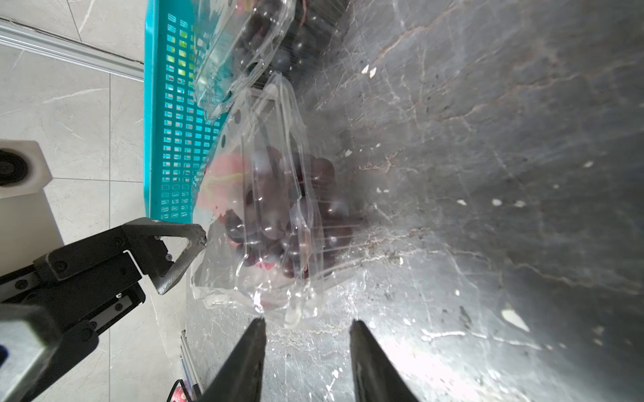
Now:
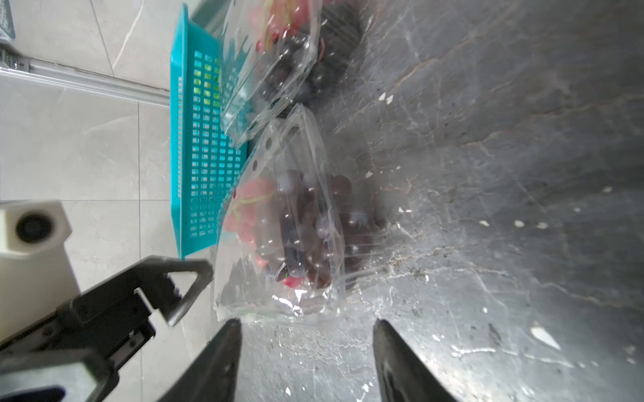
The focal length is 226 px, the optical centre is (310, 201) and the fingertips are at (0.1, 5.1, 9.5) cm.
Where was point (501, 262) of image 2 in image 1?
[476, 243]
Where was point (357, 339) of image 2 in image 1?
[329, 325]
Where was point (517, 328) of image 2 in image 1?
[488, 310]
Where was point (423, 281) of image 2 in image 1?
[397, 264]
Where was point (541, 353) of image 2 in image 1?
[509, 336]
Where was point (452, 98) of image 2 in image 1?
[437, 69]
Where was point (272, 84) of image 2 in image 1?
[247, 48]
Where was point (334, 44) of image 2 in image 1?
[317, 6]
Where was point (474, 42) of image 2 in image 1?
[462, 7]
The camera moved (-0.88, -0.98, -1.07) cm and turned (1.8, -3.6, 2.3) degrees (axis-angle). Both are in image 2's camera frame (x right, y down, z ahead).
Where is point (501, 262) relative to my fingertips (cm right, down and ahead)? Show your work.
Same point in image 1: (476, 243)
Lens distortion: small, but non-square pixels can throw off triangulation
Depth by eye ≈ 11.1 cm
Right of the camera ≈ 9.5 cm
Down from the camera ≈ 2.8 cm
From the fingertips = (right, down, depth) − fingertips = (9.5, 2.8, 11.1) − (0.1, 5.1, 9.5) = (9.4, -2.3, 1.6) cm
If I closed now, would that point be between the fingertips? no
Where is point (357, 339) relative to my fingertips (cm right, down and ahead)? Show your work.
Same point in image 1: (329, 325)
Lens distortion: small
Without the rotation = (329, 325) rotated by (-1.8, 3.6, -2.3) degrees = (349, 334)
Shift in x = 349 − 357 = -8 px, too small to triangulate
Depth by eye ≈ 19.1 cm
Right of the camera ≈ 4.0 cm
Down from the camera ≈ 10.9 cm
From the fingertips = (right, down, depth) − fingertips = (4.0, 10.9, 19.1) − (0.1, 5.1, 9.5) = (3.9, 5.8, 9.6) cm
If I closed now, would that point be between the fingertips? no
